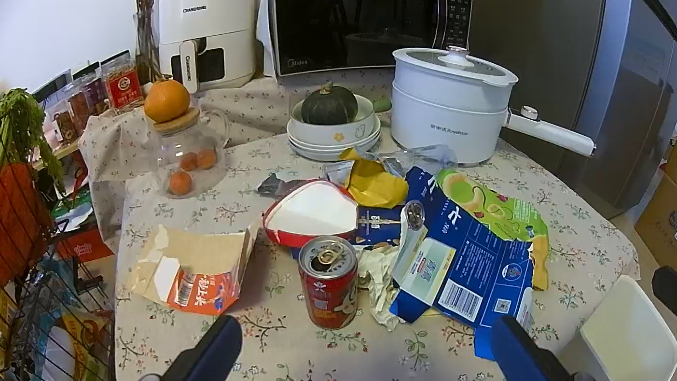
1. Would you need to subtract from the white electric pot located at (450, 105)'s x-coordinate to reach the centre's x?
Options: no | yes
yes
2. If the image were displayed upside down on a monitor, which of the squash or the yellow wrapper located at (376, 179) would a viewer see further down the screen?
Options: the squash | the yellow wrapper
the squash
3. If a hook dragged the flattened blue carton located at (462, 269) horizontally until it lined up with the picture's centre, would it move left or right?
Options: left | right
left
